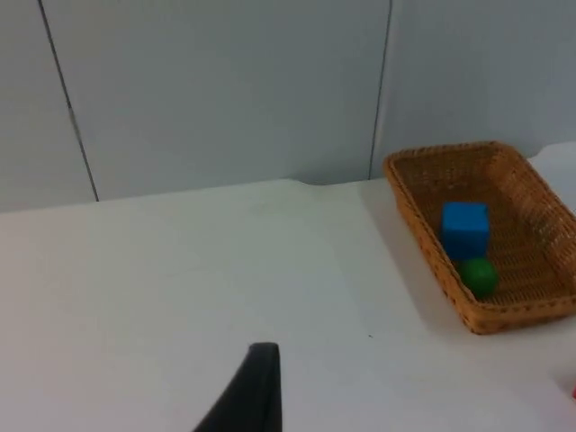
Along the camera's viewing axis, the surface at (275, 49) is 676 mm out.
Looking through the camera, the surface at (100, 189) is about 758 mm away.
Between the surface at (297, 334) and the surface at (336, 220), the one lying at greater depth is the surface at (336, 220).
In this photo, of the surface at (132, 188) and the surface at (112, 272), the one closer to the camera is the surface at (112, 272).
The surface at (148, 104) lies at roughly 690 mm from the camera.
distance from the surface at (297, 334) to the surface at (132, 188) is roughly 331 mm
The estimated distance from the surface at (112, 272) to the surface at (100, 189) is 147 mm.
